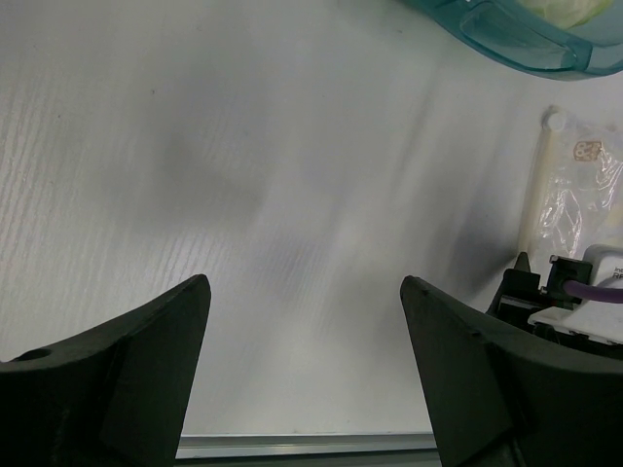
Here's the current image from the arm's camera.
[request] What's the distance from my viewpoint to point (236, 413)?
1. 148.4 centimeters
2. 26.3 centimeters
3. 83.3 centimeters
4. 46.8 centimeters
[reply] 2. 26.3 centimeters
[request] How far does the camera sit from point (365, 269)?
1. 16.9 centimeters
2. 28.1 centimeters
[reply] 2. 28.1 centimeters
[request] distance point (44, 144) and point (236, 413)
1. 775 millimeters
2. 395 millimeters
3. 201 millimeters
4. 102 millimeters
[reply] 3. 201 millimeters
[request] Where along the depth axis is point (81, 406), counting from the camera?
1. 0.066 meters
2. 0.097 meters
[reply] 1. 0.066 meters
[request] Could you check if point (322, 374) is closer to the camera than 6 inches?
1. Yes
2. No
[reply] 2. No
